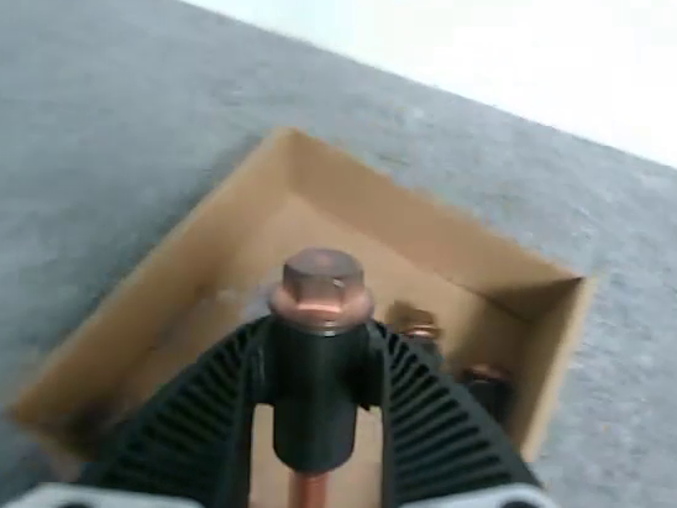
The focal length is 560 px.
In terms of the image's left and right, which way does the copper bolt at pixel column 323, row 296 go to reach the cardboard box at pixel column 509, row 308?
right

Does the copper bolt have a width larger than 3.4cm? Reply YES or NO.
NO

Does moving the cardboard box at pixel column 509, row 308 to where the copper bolt is mean moving it farther from the camera or closer to the camera?
closer

